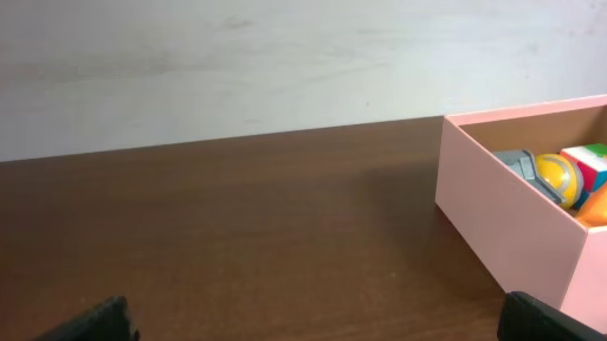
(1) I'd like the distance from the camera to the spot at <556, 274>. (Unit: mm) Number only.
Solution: 235
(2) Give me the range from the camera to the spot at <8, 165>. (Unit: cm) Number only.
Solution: 62.0
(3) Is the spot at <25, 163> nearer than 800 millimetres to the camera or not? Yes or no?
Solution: yes
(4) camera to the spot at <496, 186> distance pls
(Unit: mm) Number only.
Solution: 293
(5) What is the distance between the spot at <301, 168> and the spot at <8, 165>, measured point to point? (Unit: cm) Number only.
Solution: 47.1
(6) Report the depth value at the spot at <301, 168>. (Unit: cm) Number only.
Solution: 52.2
